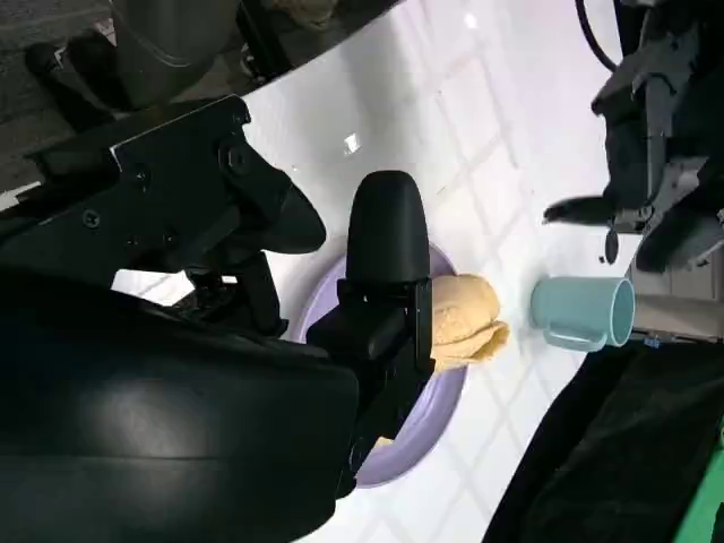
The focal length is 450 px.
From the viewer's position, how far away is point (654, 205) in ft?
0.708

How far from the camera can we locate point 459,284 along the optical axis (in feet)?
1.229

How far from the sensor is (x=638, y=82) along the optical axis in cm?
20.3

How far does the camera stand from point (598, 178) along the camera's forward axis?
632 mm

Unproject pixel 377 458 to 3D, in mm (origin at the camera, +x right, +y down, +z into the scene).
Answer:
(13, 156, 377)

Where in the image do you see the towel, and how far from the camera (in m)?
(466, 319), 0.362 m

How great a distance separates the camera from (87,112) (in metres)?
0.769

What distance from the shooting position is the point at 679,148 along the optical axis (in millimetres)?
215

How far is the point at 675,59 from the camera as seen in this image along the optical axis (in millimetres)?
210

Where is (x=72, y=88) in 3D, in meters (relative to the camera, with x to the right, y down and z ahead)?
(-0.500, -0.324, 0.758)

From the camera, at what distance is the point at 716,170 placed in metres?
0.207
